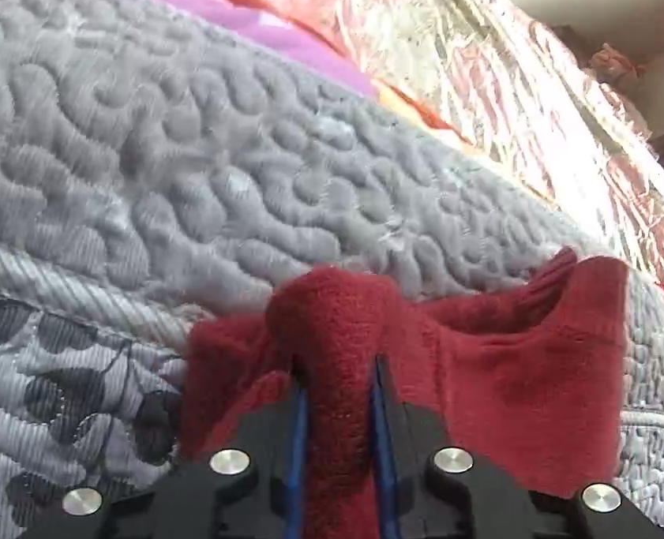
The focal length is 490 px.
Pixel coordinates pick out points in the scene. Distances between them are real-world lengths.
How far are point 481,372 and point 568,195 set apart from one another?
821mm

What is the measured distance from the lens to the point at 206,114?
0.195m

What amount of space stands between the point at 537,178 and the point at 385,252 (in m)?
0.728

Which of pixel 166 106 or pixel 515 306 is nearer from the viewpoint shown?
pixel 166 106

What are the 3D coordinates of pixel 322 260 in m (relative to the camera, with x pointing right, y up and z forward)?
(-0.004, 0.004, 0.211)

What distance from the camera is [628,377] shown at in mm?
326

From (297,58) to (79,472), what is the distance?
22.6 centimetres

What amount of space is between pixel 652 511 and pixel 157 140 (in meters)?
0.510

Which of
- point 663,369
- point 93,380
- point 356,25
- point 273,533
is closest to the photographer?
point 273,533

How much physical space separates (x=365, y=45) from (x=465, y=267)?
51.8 cm

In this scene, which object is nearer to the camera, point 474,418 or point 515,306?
point 474,418

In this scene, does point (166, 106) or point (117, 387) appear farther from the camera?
point (166, 106)

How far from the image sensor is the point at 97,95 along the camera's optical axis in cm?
16.1

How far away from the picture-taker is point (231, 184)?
199mm

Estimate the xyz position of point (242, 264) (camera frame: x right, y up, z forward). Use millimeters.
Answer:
(-36, 2, 193)

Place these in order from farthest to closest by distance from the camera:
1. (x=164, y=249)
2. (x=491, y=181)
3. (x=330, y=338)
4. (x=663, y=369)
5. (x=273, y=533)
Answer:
(x=663, y=369)
(x=491, y=181)
(x=164, y=249)
(x=330, y=338)
(x=273, y=533)

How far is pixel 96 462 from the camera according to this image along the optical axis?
0.143m

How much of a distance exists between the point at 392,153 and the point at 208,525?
218 mm

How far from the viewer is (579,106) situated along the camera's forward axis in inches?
41.11

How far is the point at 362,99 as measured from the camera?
0.843ft

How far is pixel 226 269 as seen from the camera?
0.621 feet

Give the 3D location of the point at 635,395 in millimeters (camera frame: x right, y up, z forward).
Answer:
(248, -107, 331)

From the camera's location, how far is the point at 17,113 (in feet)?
0.460
